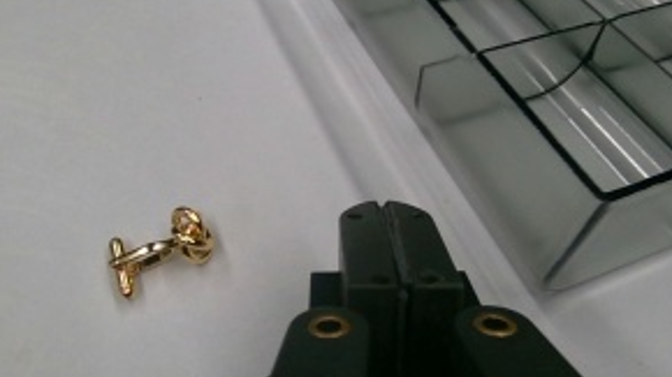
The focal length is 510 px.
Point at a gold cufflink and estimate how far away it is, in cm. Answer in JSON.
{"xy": [191, 241], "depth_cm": 12.1}
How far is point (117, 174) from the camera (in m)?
0.14
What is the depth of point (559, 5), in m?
0.16
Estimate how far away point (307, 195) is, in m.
0.14
